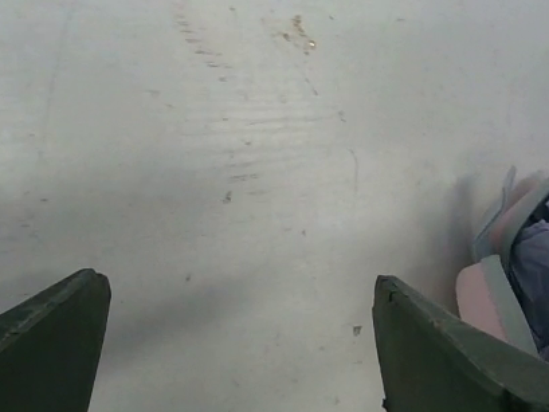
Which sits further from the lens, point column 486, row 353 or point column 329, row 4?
point column 329, row 4
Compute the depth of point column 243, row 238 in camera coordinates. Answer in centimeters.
22.3 centimetres
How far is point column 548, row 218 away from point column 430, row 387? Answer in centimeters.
20.7 centimetres
